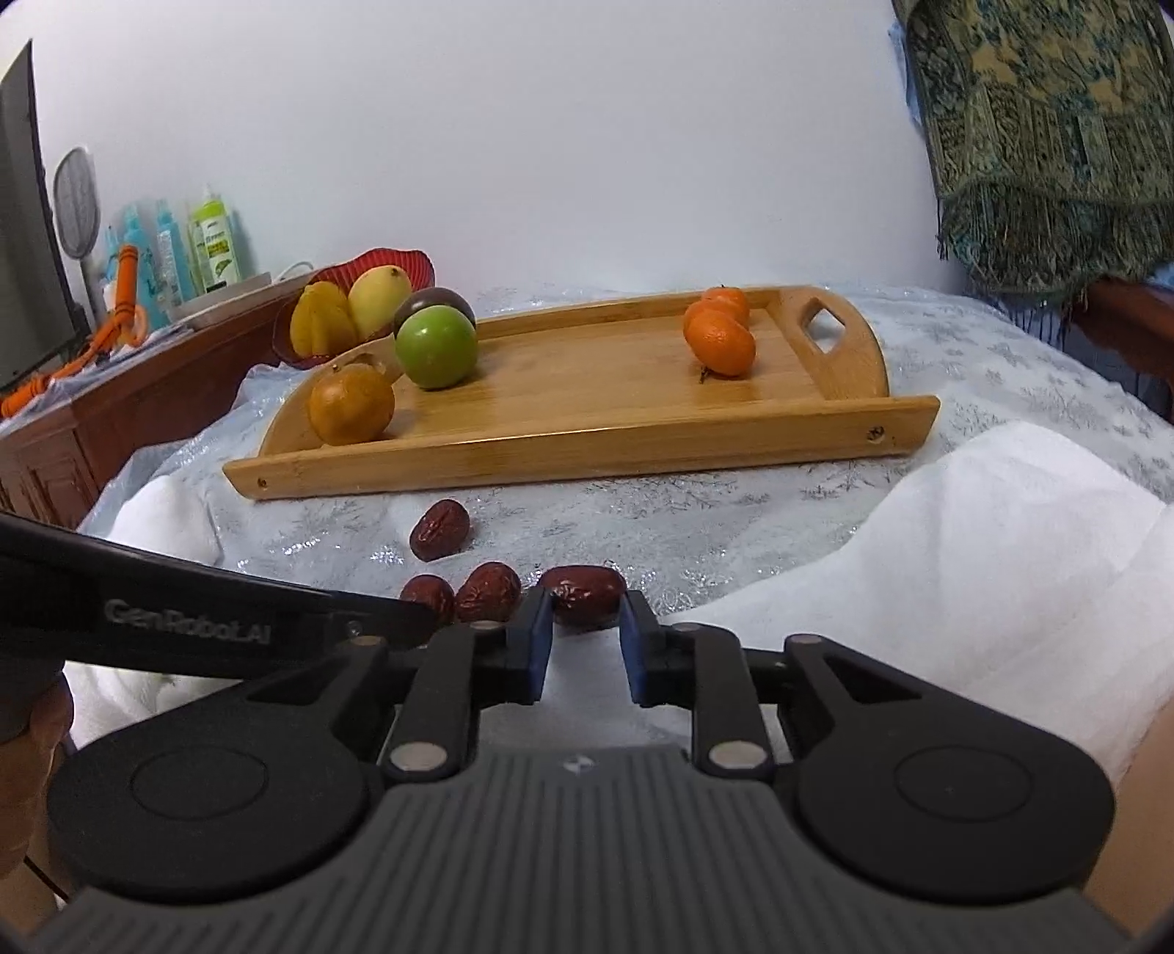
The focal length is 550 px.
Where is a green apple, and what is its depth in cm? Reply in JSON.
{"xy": [438, 339], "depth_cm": 35.6}
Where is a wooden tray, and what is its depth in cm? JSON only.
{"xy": [601, 389], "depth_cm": 32.5}
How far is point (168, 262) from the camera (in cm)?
61.6
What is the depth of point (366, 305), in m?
0.55
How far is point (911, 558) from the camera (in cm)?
15.6
